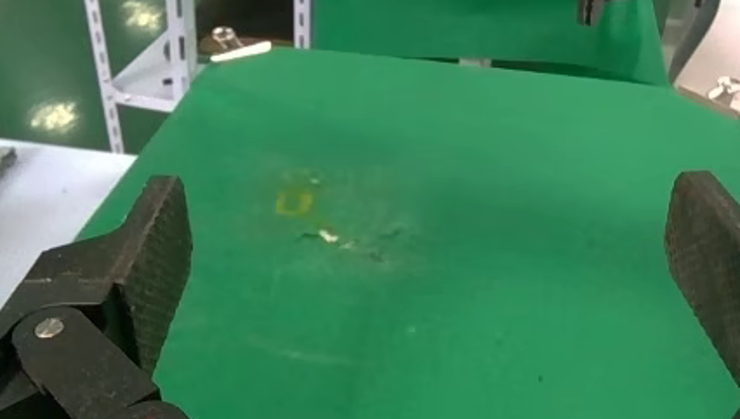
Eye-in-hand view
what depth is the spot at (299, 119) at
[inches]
Roughly 29.9 inches

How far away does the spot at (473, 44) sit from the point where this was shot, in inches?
Roughly 53.8 inches

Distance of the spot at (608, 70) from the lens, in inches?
Roughly 51.6 inches

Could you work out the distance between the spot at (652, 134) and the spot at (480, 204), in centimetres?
Roughly 22.9 centimetres

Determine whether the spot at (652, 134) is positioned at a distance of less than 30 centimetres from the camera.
No

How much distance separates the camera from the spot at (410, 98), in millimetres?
Roughly 803 millimetres

